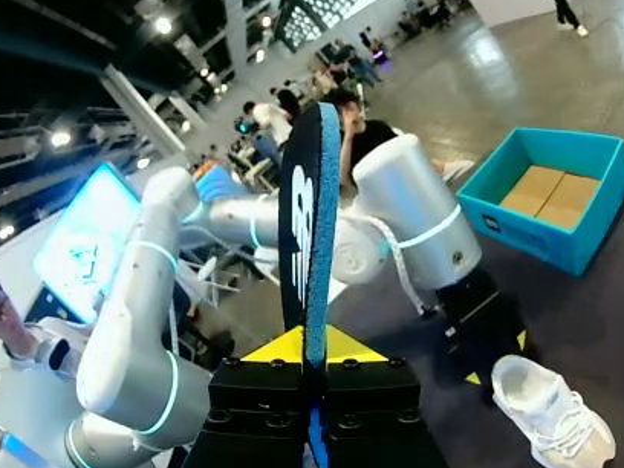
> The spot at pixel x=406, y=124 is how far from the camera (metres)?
Roughly 4.09 meters from the viewpoint.
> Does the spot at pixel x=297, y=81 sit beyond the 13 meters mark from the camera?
Nope
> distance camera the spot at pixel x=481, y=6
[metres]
Approximately 4.29 meters.
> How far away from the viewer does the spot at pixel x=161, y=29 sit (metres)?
Its depth is about 5.32 meters.
